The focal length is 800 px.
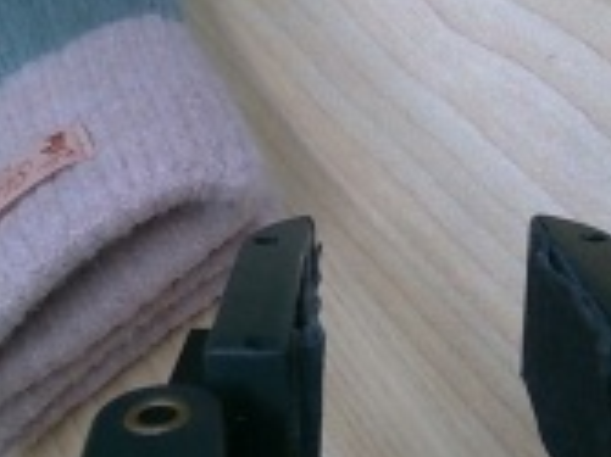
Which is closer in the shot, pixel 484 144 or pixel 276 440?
pixel 276 440

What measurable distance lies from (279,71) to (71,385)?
84mm

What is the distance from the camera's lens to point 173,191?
0.485 ft

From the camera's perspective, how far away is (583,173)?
6.60 inches

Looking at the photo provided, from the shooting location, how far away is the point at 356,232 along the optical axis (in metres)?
0.172

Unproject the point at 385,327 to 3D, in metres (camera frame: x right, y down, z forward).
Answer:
(0.017, 0.020, 0.164)

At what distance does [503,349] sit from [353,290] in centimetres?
3.3

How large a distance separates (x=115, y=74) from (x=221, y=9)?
49 mm

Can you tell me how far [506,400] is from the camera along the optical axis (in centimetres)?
15.5

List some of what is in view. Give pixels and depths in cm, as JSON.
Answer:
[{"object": "pink cuff", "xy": [42, 283], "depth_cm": 14.2}]

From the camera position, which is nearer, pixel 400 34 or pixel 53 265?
pixel 53 265

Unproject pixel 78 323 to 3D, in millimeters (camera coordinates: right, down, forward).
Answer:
(-41, 17, 149)

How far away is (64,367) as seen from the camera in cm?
15.3

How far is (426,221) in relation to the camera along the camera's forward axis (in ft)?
0.558

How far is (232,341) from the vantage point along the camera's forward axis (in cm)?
7.5

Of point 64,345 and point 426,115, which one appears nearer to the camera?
point 64,345

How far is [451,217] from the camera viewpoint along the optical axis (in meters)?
0.169

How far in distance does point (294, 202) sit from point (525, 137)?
0.173 feet
